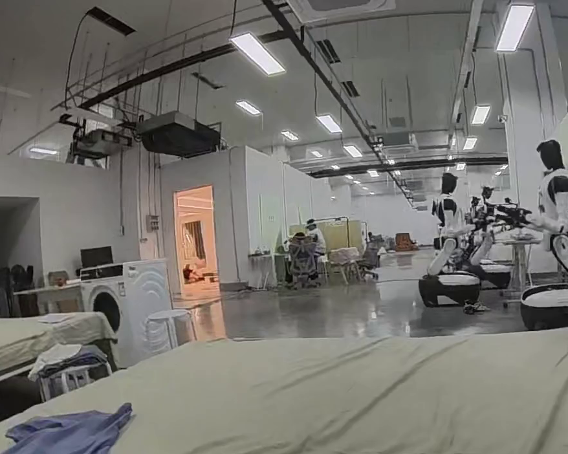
- Is the surface at 565,304 or the surface at 163,204 the nearer one?
- Should be the surface at 565,304.
- Estimate the distance between the camera and the surface at 341,304.
- I'd say 5.29 m.
- Work out whether the surface at 152,328 or the surface at 553,341 is the more distant one.
- The farther one is the surface at 152,328.
- Which one is farther, camera-wise: the surface at 185,227 or the surface at 429,291?
- The surface at 185,227 is further away.
- Based on this photo, what's the distance between the surface at 341,304 and the surface at 152,328?
- Estimated: 3.23 m.
